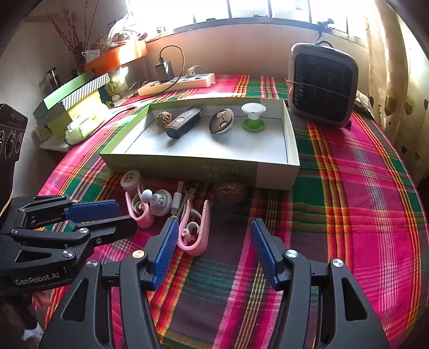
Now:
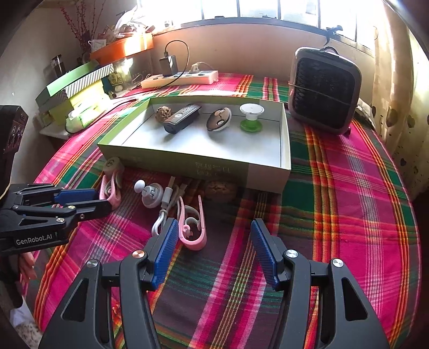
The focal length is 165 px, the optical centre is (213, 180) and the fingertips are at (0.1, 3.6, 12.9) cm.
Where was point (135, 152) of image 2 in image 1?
[139, 160]
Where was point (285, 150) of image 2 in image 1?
[291, 147]
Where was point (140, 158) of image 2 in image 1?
[145, 165]
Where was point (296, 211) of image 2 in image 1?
[306, 206]
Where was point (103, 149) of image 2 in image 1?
[106, 158]
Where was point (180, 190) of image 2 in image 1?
[189, 195]
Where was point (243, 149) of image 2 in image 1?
[248, 149]
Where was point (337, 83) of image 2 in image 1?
[333, 76]
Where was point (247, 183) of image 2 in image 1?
[256, 182]
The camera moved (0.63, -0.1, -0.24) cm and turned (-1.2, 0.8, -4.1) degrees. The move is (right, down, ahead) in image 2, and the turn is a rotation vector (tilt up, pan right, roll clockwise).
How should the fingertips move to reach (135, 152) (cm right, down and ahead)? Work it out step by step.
Match in image 1: (139, 160)
Lens distortion: small
Corrected for the turn = (139, 160) rotated by (1.2, -0.8, 4.1) degrees = (138, 151)
Shift in x = 138 - 135 = 3 px, too small to triangulate
Depth ≈ 17.3 cm
Right of the camera ≈ -8.9 cm
Down from the camera ≈ -3.1 cm
From the fingertips = (right, down, depth) - fingertips = (-8.9, -3.1, 17.3) - (0.1, 3.6, 12.9) = (-9.0, -6.7, 4.4) cm
If I closed now, would that point be between the fingertips? no
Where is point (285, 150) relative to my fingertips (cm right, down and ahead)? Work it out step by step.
Match in image 1: (291, 147)
Lens distortion: small
Corrected for the turn = (291, 147) rotated by (1.2, -0.8, 4.1) degrees = (291, 149)
Shift in x = 291 - 285 = 6 px, too small to triangulate
Depth ≈ 16.1 cm
Right of the camera ≈ 7.7 cm
Down from the camera ≈ -3.1 cm
From the fingertips = (right, down, depth) - fingertips = (7.7, -3.1, 16.1) - (0.1, 3.6, 12.9) = (7.6, -6.7, 3.2) cm
If I closed now, would that point be between the fingertips? no
